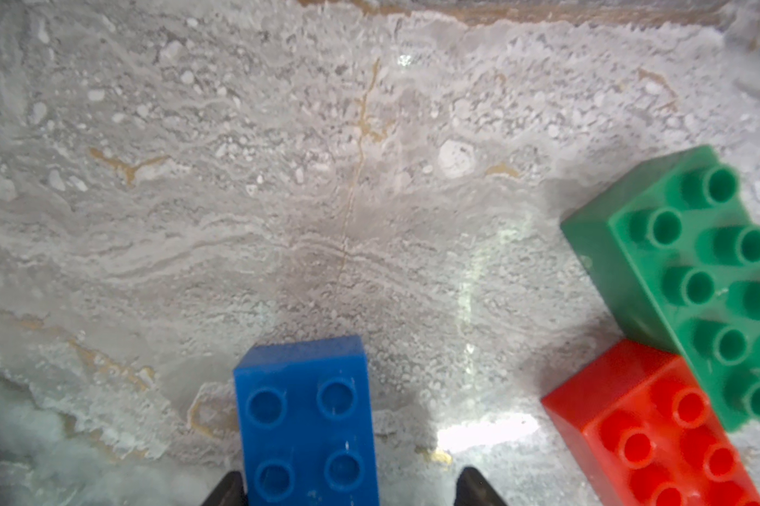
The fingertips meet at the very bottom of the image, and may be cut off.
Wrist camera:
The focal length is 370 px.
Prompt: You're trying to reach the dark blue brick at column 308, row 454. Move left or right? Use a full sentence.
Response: Aligning the TCP with the dark blue brick at column 308, row 454 requires a shift to the left.

